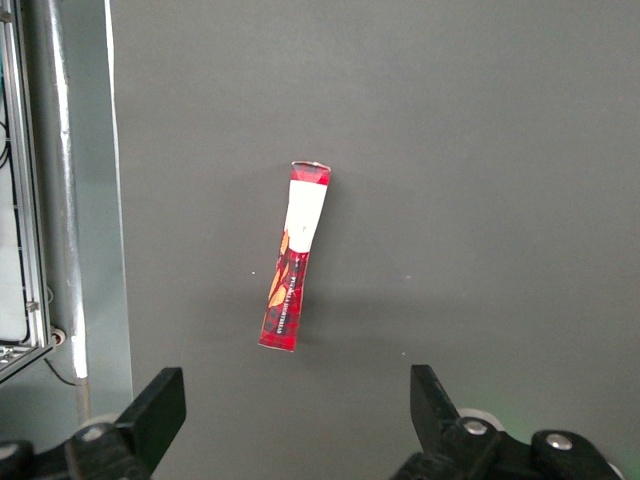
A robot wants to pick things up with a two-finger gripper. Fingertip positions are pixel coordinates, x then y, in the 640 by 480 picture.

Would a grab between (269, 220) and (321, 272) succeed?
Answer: Yes

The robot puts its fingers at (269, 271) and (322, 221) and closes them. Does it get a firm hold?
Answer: No

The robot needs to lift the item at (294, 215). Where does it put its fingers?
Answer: [[270, 252], [316, 261]]

